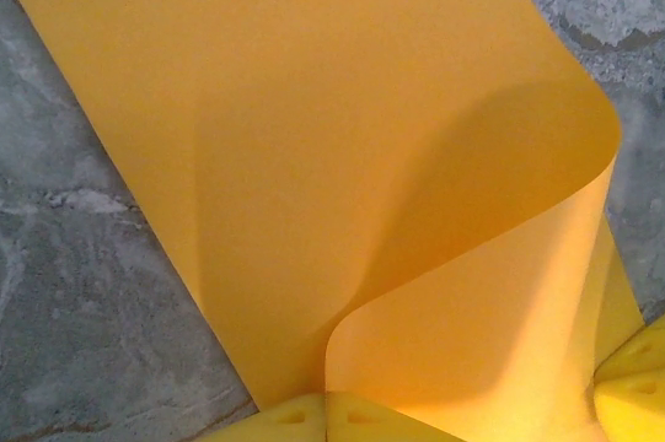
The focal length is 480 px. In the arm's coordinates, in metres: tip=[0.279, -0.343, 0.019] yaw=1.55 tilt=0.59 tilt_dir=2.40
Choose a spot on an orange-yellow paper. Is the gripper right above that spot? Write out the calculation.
Orange-yellow paper: pixel (360, 145)
Where the gripper would land: (319, 417)
Error right in the image ≈ 0.008 m
Error up in the image ≈ 0.053 m
Image right, in the arm's axes = (cos(yaw), sin(yaw)) = (cos(1.55), sin(1.55)) = (0.021, 1.000)
Image up, in the arm's axes = (-sin(yaw), cos(yaw)) = (-1.000, 0.021)
Move = error right · image right + error up · image up = 0.008 · (0.021, 1.000) + 0.053 · (-1.000, 0.021) = (-0.053, 0.009) m
Goal = tip + move = (0.279, -0.343) + (-0.053, 0.009) = (0.226, -0.334) m
Length of the move = √((-0.053)² + 0.009²) = 0.054 m
Lined up (within 0.02 m)? 0.054 ≥ 0.02, so no
